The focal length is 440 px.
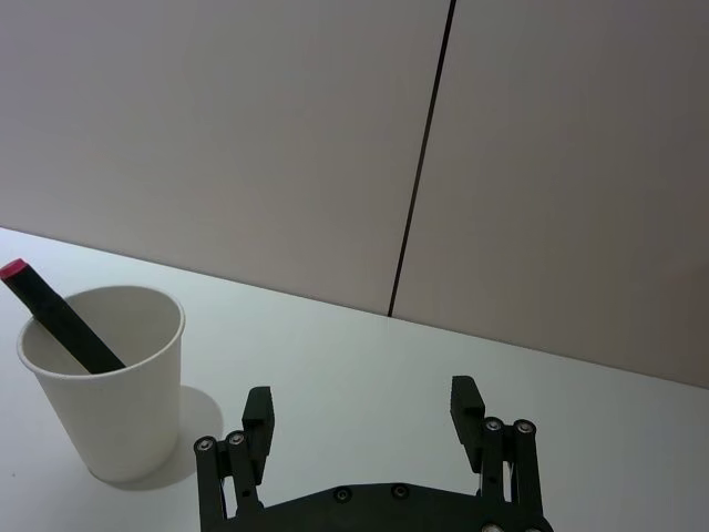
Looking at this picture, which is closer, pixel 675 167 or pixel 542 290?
pixel 675 167

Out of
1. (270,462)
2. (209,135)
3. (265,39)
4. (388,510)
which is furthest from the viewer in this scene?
(209,135)

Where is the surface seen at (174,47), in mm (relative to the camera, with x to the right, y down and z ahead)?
(-163, -201, 396)

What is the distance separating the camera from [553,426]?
40.6 cm

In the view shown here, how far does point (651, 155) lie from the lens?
0.354m

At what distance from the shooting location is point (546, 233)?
0.410m

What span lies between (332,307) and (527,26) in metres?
0.329

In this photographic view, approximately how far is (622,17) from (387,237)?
0.259 metres

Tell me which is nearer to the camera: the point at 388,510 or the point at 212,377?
the point at 388,510

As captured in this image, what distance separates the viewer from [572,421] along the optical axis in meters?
0.414

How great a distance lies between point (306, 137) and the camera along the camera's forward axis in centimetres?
41.5

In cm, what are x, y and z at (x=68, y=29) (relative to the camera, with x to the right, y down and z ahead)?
(-26.9, -22.4, 40.9)

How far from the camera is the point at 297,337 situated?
1.496 ft

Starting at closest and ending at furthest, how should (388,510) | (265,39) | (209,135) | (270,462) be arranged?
(388,510) → (270,462) → (265,39) → (209,135)

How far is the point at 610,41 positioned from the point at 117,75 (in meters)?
0.434

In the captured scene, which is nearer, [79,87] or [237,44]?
[237,44]

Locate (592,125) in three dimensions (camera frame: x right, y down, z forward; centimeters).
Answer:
(19.6, -11.5, 35.3)

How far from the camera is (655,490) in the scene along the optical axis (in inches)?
14.41

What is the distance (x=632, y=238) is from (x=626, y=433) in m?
0.185

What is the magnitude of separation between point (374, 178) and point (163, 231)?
26.2cm

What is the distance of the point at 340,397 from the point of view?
398mm

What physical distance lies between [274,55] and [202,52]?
6.9 cm

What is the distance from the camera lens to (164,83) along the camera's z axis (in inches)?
16.40
